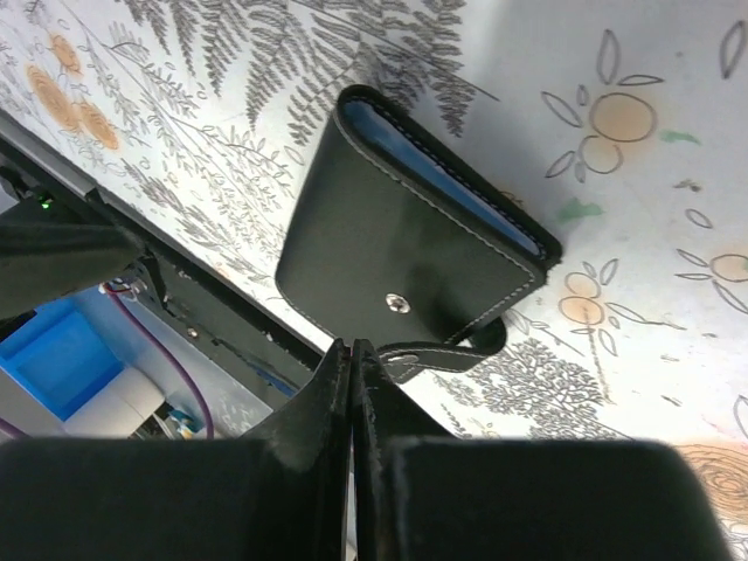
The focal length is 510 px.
What distance separates the blue credit card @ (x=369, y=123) from the camera in centimeters? Just the number.
13.8
Distance between end-effector fingertips and the card holder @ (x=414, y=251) in centimeters? Just the number.
3.4
The blue credit card, left or right of the fingertips, and how much in centimeters? Just the number. Count right as positive.
+0.5
